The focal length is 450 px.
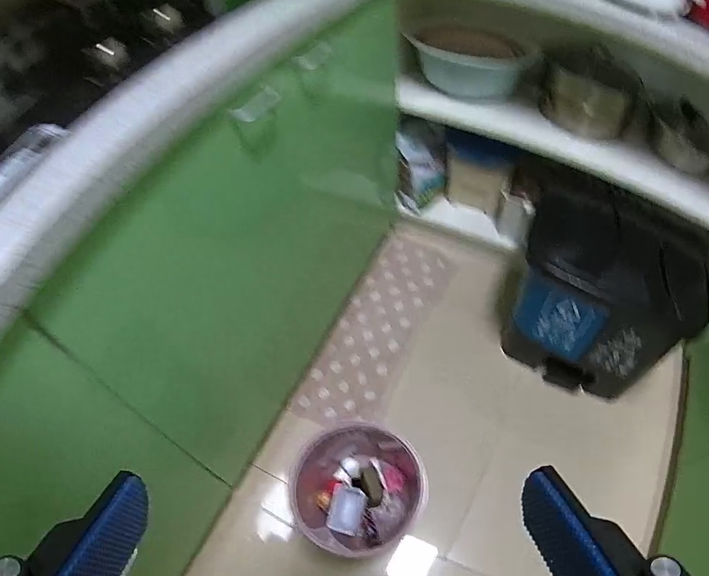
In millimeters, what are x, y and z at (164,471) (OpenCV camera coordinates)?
(-286, 269, 592)

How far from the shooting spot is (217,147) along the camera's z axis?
47.9cm

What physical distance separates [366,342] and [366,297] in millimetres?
138

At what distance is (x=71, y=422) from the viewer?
15.31 inches

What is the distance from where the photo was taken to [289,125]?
601mm

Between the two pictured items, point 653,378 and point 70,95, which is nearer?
point 70,95

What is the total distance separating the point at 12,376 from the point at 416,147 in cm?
103.7

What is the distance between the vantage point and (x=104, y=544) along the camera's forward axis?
7.6 cm

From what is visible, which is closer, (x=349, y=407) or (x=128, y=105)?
(x=128, y=105)

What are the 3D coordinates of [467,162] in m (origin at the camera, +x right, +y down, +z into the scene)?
(0.289, -0.325, 1.104)

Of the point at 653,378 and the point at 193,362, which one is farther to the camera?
the point at 653,378

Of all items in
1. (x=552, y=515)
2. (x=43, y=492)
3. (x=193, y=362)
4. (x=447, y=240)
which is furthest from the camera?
(x=447, y=240)

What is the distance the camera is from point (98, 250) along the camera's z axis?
368 mm

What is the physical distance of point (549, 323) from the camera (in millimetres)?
889

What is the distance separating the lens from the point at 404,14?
106.4cm

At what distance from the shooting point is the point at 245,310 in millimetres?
681

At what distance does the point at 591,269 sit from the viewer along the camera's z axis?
0.76 m

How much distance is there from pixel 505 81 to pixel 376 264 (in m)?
0.61

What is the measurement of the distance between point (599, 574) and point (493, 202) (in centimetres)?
119.2

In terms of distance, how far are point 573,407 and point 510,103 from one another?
2.454ft

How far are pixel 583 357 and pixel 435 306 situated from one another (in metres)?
0.41

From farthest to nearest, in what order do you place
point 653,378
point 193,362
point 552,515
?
point 653,378, point 193,362, point 552,515

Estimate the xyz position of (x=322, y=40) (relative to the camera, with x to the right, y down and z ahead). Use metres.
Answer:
(-0.041, -0.363, 0.586)
